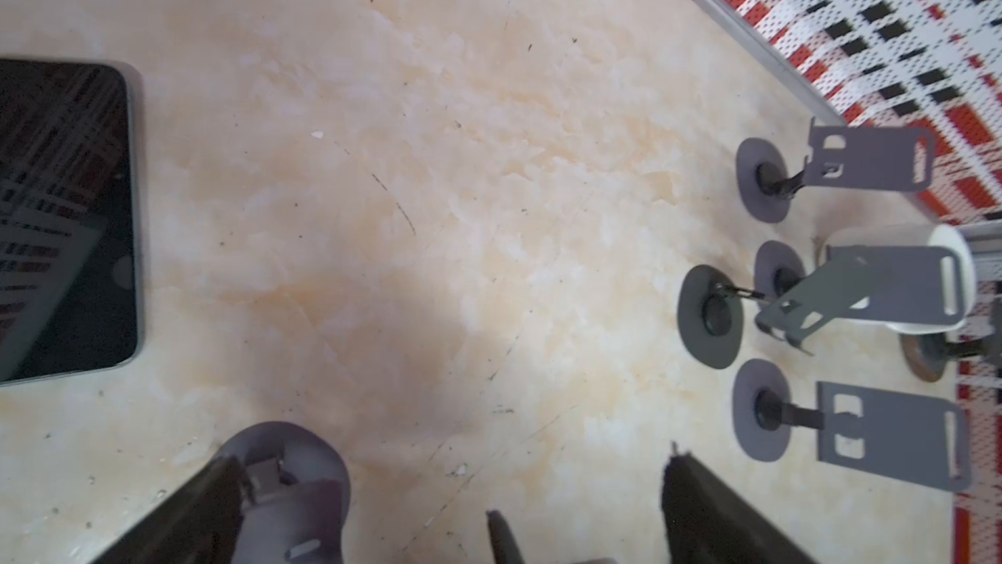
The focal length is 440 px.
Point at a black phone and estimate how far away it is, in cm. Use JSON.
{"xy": [45, 299], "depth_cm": 21.3}
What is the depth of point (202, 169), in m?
0.254
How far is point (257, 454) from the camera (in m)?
0.245
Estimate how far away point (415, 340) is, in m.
0.289
